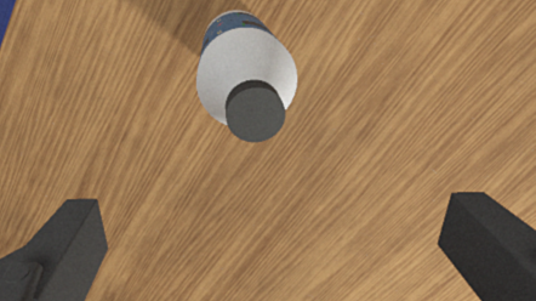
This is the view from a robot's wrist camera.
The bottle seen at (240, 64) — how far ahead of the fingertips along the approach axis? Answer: around 10.2 cm
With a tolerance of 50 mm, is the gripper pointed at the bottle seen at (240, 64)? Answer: yep
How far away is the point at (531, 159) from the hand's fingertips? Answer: around 44.9 cm
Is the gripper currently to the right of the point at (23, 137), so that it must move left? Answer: yep
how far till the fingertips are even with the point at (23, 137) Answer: around 23.7 cm
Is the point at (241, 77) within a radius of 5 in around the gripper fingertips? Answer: yep
